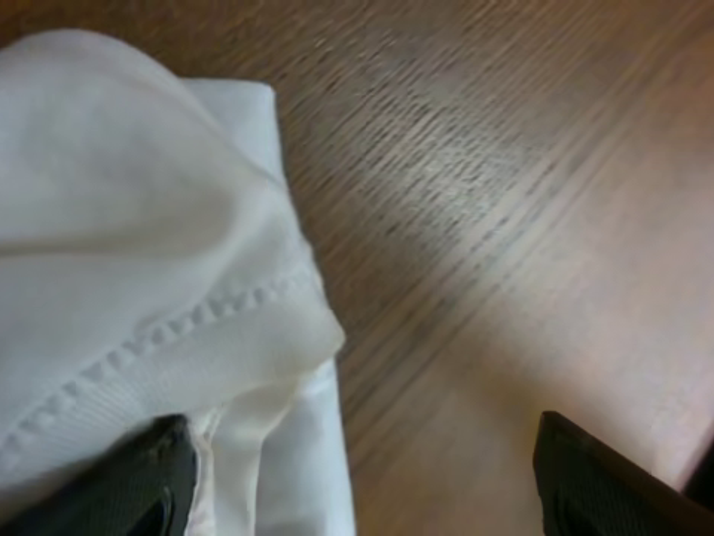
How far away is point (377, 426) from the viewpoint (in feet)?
0.50

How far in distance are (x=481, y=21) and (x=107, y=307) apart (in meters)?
0.12

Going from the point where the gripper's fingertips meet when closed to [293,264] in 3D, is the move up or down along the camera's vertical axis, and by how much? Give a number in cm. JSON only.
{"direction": "up", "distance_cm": 3.5}

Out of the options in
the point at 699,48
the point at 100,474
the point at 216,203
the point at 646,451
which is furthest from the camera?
the point at 646,451

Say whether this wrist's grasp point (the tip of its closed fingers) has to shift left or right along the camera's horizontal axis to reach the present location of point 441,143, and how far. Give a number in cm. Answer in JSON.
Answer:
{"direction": "right", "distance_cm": 2.3}

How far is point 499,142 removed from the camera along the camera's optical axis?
6.01 inches

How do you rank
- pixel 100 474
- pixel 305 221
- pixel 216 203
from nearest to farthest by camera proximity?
pixel 100 474 → pixel 216 203 → pixel 305 221

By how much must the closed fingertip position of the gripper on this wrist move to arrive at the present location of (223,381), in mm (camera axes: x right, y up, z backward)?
(-27, 12, 0)

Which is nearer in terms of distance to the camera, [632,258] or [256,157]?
[256,157]

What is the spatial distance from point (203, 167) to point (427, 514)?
15.4 cm

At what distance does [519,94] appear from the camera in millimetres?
152

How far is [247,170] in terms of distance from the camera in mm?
95

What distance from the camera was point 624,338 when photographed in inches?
9.24

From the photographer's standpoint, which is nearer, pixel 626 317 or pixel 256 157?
pixel 256 157

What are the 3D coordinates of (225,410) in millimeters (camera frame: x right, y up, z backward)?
(-30, -32, -110)

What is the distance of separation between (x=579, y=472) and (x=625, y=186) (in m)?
0.16

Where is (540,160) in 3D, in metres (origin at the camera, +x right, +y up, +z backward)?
(0.064, 0.037, -0.166)

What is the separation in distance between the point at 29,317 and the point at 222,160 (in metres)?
0.04

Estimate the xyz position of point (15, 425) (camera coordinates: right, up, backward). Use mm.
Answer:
(-51, -24, -73)

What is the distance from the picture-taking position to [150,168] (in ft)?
0.28

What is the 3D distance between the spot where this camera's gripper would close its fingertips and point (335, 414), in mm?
45

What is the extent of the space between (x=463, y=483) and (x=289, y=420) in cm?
9.6

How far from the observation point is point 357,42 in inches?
4.61

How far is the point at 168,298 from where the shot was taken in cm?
8.4

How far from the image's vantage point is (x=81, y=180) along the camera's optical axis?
81 millimetres

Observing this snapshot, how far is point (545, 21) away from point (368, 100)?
72mm

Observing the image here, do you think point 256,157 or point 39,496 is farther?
point 256,157
